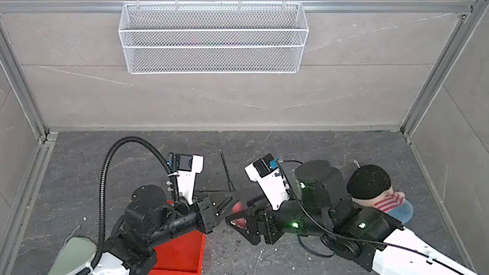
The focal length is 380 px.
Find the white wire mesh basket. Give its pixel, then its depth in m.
(268, 41), 0.908 m
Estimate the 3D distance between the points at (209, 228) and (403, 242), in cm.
30.7
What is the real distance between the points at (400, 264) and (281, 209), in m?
0.207
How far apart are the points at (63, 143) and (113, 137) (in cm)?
15.3
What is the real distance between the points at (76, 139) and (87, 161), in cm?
11.2
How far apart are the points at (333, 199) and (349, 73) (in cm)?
66.2
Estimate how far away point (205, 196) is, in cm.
68.9
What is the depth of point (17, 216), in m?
1.089
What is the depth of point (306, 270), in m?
0.937
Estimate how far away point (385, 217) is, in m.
0.564
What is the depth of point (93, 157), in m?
1.169
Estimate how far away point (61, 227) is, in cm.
101.3
